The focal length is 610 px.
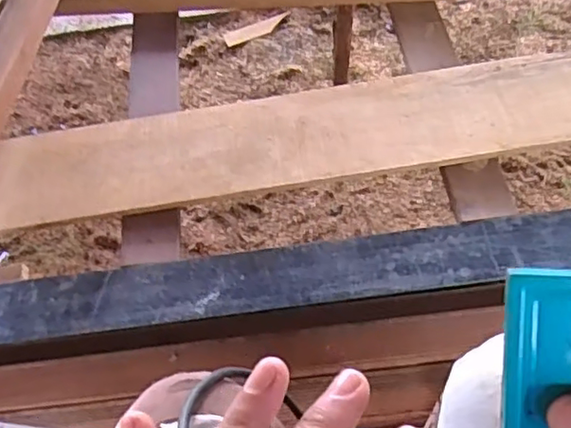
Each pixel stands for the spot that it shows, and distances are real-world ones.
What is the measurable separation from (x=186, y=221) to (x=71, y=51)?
3.458 ft

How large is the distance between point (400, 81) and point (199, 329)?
0.535 m

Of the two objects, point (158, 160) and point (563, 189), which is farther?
point (563, 189)

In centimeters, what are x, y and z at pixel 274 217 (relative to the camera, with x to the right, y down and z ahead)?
(-3.8, 1.1, 205.3)

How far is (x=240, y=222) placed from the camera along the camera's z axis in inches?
80.97

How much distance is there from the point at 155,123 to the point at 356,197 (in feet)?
3.719

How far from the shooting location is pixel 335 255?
0.883 meters

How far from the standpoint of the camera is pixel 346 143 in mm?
979

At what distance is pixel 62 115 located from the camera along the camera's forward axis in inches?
93.46

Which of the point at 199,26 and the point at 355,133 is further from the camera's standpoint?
the point at 199,26

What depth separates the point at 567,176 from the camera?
6.727 ft

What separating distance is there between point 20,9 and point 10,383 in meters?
0.674

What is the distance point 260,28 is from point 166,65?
5.173 ft

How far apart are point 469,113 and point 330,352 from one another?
1.481 ft

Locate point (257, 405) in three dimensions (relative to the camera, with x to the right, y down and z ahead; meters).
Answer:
(-0.010, 0.067, 0.213)

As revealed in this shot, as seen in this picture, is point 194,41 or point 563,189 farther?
point 194,41

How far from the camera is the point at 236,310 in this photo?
857mm

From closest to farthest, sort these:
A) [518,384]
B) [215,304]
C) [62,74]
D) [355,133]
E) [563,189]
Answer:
1. [518,384]
2. [215,304]
3. [355,133]
4. [563,189]
5. [62,74]

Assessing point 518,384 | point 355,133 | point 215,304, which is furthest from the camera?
point 355,133

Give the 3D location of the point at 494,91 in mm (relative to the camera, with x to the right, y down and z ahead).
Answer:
(348, -204, 1011)

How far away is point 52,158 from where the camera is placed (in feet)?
3.369

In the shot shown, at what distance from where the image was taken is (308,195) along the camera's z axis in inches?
82.52

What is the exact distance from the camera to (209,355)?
0.867 m
